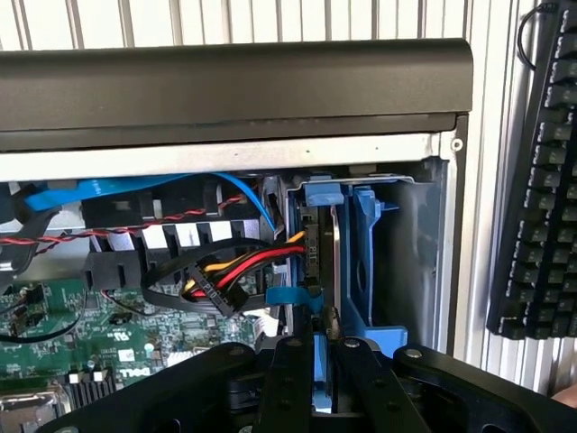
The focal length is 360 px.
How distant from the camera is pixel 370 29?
29.4cm

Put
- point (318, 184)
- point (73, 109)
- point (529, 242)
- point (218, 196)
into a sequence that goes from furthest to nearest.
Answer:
point (529, 242) → point (218, 196) → point (318, 184) → point (73, 109)

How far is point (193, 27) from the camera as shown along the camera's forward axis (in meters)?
0.286

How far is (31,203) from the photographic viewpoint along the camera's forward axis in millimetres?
161

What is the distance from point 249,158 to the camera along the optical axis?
140 mm

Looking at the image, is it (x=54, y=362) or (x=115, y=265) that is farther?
(x=54, y=362)

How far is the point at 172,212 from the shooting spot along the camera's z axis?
205 mm

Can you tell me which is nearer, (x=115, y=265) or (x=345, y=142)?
(x=345, y=142)

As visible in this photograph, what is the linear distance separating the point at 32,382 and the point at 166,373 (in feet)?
1.059

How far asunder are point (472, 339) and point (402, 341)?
0.776ft

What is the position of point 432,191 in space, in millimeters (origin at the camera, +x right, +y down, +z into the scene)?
(69, -14, 169)

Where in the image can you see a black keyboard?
(541, 180)

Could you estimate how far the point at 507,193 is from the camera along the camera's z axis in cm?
33.1

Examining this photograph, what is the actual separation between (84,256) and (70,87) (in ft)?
0.713

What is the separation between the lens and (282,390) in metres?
0.082

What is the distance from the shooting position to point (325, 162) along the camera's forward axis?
0.143 m

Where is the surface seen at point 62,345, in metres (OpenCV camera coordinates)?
(-0.201, 0.111, 0.313)

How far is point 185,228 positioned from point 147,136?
89 millimetres
